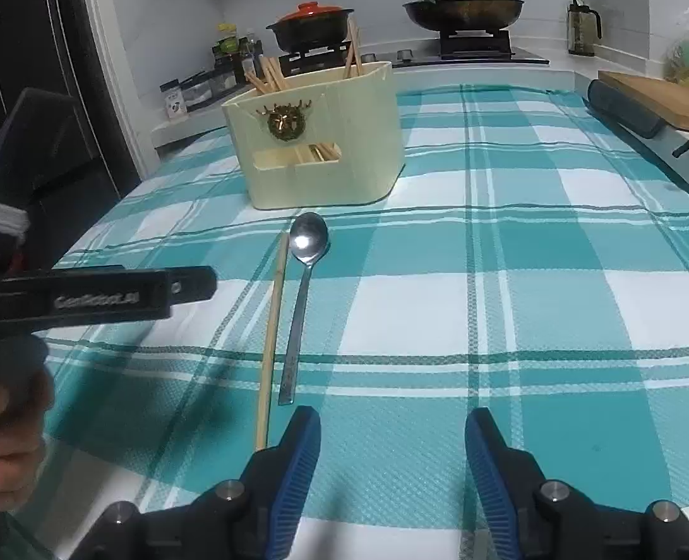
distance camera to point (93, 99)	0.78 m
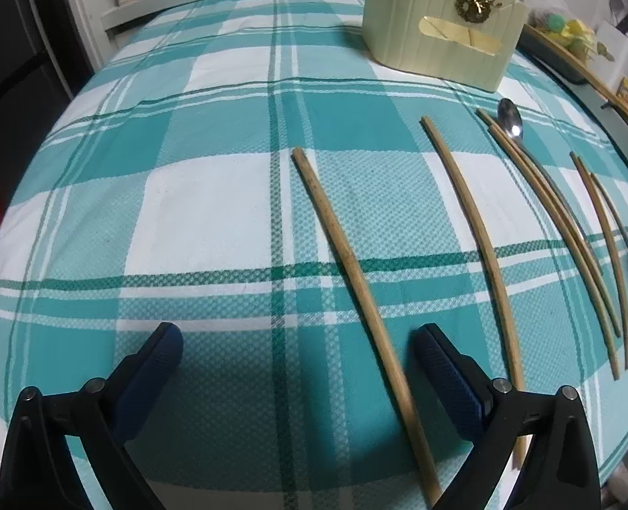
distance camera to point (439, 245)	0.13 m
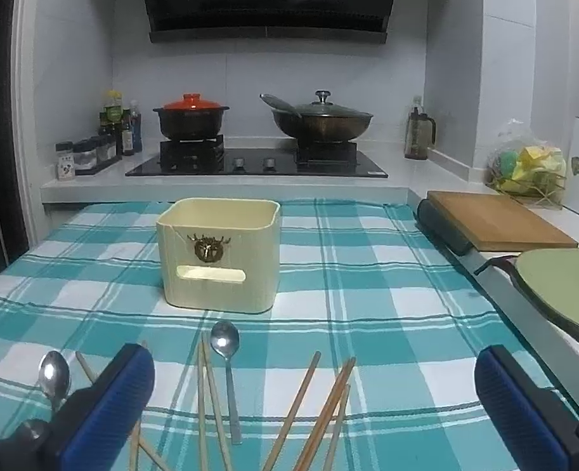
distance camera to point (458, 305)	0.53 m
